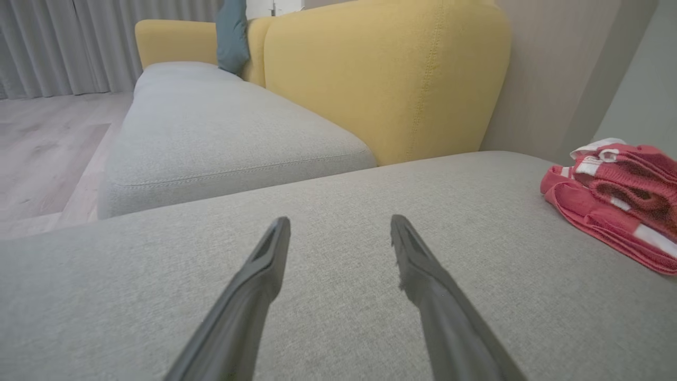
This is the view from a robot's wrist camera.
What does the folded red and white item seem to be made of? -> It seems to be made of soft fabric.
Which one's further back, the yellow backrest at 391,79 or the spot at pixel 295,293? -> yellow backrest at 391,79
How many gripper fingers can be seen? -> Two
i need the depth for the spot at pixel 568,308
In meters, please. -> 0.187
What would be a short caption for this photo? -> Gripper over a sofa seat
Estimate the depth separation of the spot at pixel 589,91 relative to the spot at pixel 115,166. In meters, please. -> 0.125
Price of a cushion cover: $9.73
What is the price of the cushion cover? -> $9.73
